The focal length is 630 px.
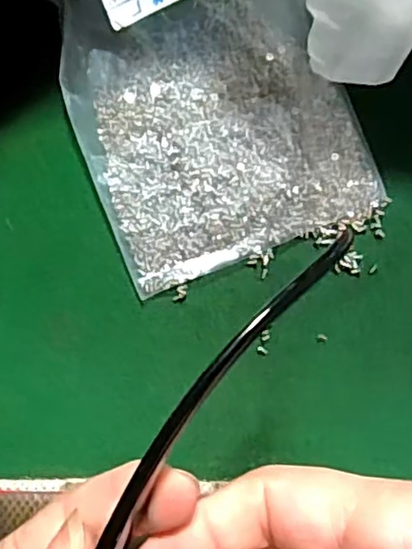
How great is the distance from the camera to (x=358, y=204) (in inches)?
9.10

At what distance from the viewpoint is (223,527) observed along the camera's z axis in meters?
0.147

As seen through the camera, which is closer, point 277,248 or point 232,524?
point 232,524

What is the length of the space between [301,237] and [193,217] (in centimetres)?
3.9

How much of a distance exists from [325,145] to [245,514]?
0.432ft

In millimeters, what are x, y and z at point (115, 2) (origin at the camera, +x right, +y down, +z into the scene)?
(-28, -83, 201)

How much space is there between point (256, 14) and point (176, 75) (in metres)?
0.034

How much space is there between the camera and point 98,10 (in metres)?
0.199

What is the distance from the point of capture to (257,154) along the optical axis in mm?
222

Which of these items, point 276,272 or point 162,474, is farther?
point 276,272

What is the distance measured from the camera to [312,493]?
141 mm

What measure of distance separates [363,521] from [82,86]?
0.156 meters

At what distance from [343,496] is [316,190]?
0.118 m

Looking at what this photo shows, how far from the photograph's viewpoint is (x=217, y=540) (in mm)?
147

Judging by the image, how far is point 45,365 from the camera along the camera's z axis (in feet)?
0.720

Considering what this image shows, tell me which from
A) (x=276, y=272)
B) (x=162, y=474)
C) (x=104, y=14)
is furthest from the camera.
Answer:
(x=276, y=272)

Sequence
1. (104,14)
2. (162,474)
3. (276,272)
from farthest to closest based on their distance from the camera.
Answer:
(276,272), (104,14), (162,474)

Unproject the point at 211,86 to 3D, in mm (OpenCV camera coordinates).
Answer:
(1, -64, 224)

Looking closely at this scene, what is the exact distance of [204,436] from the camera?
0.728 ft

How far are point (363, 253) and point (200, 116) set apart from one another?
7.5 cm

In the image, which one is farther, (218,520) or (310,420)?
(310,420)

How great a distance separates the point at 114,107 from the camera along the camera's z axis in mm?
221

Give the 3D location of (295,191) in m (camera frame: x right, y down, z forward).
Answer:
(0.030, -0.028, 0.225)
